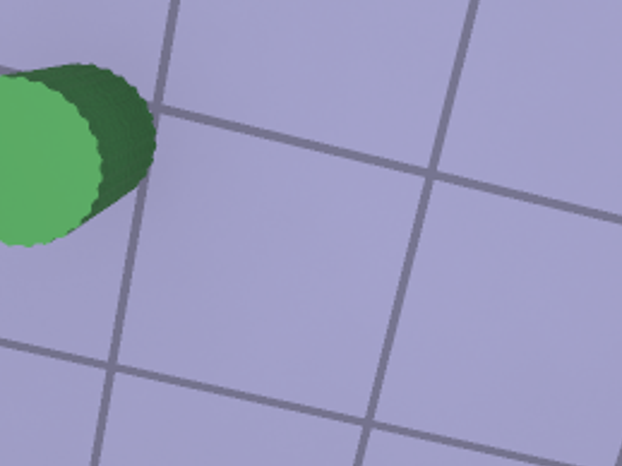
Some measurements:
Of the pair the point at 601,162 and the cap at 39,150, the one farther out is the point at 601,162.
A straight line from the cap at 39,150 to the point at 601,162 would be 3.2in long.
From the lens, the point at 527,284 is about 6.0in away.
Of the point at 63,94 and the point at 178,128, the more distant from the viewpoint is the point at 178,128.
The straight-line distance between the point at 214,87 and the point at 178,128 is 0.3in.
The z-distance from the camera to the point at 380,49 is 5.8in.
